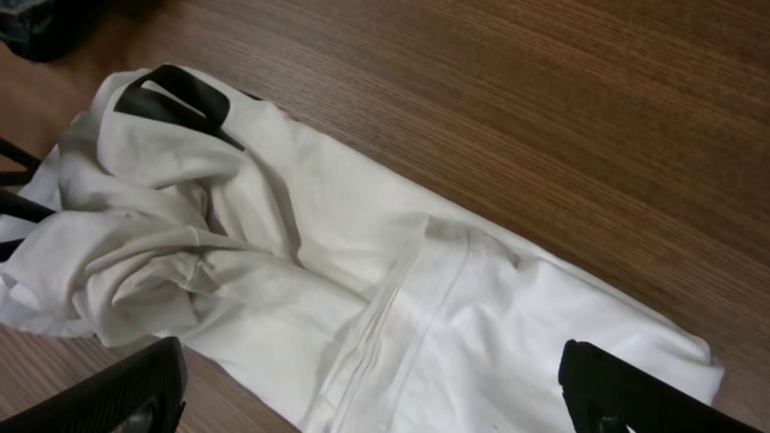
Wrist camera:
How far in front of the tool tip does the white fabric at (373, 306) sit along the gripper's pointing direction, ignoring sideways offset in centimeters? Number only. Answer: 12.3
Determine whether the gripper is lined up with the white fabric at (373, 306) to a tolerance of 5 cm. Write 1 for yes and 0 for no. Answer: 0
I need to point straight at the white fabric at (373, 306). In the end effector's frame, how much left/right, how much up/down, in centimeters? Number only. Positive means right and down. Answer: -0.6, 7.9
